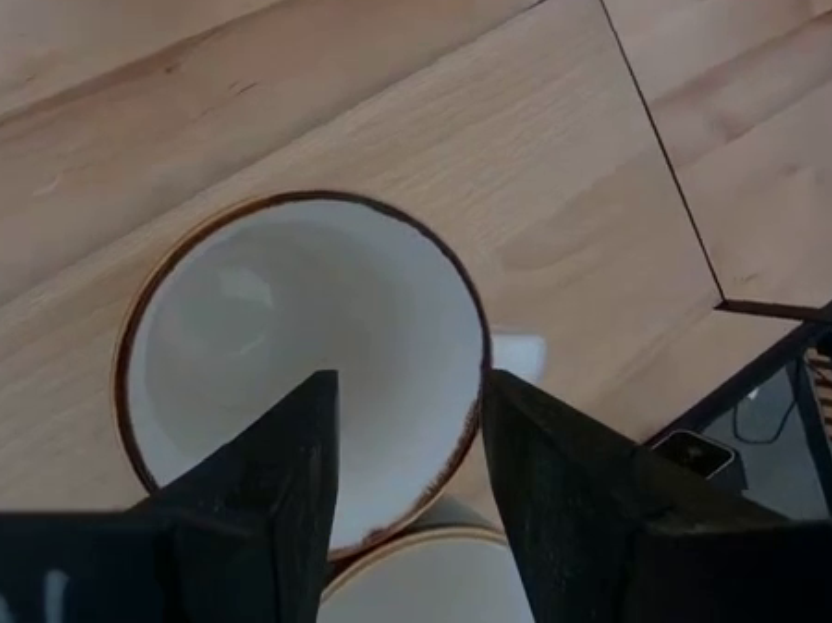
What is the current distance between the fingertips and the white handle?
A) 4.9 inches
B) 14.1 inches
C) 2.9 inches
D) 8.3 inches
D) 8.3 inches
